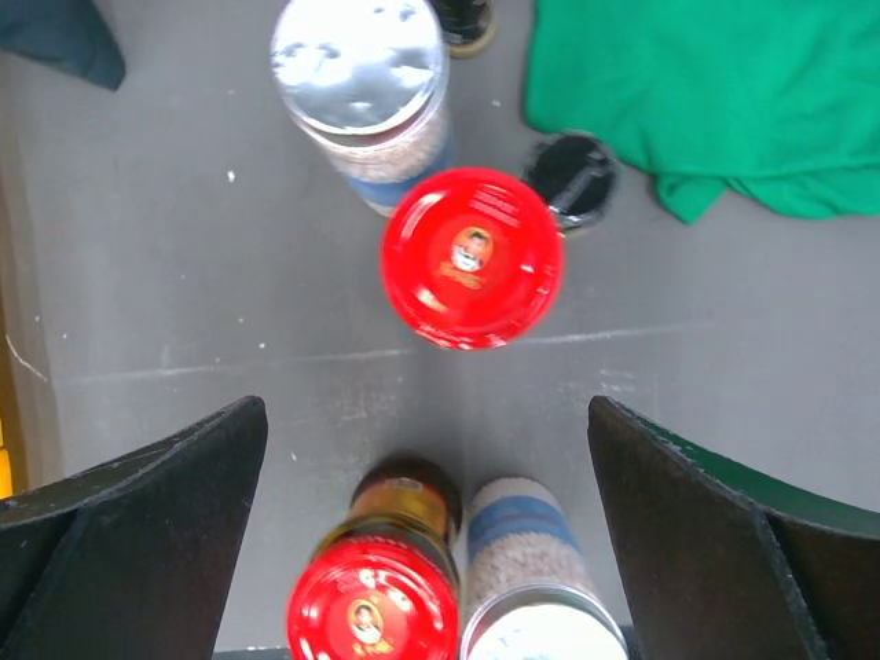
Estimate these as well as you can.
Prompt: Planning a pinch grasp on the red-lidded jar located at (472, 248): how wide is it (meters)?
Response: 0.065 meters.

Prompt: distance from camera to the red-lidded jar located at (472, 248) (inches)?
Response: 7.6 inches.

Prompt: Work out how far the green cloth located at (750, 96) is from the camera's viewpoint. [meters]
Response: 0.296 meters.

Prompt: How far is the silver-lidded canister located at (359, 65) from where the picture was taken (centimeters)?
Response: 17.8 centimeters.

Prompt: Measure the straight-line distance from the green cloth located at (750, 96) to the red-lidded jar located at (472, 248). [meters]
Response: 0.216 meters.

